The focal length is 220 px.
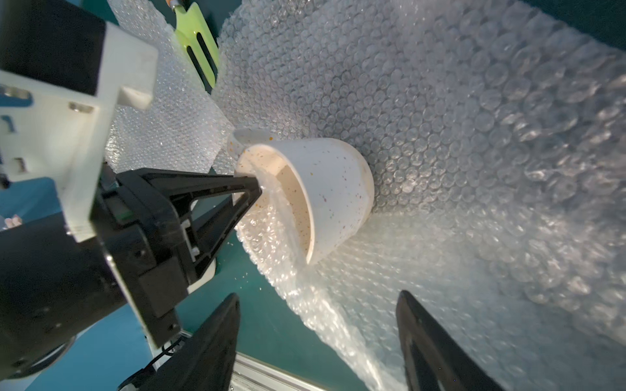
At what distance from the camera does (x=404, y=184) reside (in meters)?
0.190

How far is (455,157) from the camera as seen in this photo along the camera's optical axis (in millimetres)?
167

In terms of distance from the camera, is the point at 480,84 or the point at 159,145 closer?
the point at 480,84

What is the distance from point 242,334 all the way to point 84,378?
0.582 metres

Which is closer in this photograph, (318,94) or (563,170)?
(563,170)

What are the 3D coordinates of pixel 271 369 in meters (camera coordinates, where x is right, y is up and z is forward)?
(-0.069, -0.285, 0.370)

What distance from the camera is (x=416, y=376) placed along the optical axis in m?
0.081

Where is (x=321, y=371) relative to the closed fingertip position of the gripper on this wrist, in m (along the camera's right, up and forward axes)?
(0.012, -0.189, 0.212)

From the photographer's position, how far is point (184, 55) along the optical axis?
0.990 feet

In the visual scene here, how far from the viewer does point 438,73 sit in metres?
0.162

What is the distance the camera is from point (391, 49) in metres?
0.174

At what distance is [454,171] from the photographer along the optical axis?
0.169 metres

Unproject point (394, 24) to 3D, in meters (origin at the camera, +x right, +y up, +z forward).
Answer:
(0.063, 0.118, 0.170)

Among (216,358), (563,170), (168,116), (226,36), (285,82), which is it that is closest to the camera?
(216,358)

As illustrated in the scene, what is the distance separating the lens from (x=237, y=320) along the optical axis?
10.1 centimetres

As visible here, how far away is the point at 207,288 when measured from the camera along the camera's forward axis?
42.5 cm

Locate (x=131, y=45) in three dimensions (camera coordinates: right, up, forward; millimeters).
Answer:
(-85, 63, 104)

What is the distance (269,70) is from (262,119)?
0.050 metres

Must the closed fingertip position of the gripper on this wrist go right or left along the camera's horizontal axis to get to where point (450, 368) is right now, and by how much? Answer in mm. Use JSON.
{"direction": "right", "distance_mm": 39}

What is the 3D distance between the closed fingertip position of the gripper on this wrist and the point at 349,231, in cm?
8.7

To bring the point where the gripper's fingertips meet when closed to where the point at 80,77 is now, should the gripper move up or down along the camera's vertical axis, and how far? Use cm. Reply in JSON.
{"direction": "up", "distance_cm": 9.5}

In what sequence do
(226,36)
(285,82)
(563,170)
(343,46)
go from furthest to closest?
1. (226,36)
2. (285,82)
3. (343,46)
4. (563,170)

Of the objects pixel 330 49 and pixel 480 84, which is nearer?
pixel 480 84

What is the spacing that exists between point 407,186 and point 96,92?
20.4cm

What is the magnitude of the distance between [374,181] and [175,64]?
12.62 inches

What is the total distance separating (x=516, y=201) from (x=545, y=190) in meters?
0.016

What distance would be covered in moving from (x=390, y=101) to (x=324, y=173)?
85mm
